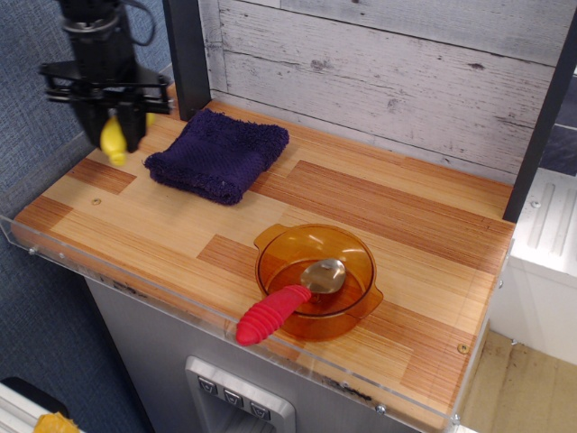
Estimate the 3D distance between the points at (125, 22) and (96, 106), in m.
0.07
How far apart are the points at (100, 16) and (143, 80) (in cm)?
5.5
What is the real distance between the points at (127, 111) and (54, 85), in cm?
6.5
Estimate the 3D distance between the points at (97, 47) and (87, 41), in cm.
0.8
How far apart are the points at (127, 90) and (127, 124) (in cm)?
2.7
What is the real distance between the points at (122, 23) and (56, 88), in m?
0.08
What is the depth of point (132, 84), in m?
0.41
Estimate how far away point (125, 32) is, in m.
0.42
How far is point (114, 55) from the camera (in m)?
0.40
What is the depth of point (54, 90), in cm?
43.3
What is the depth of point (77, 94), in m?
0.42
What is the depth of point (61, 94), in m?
0.43
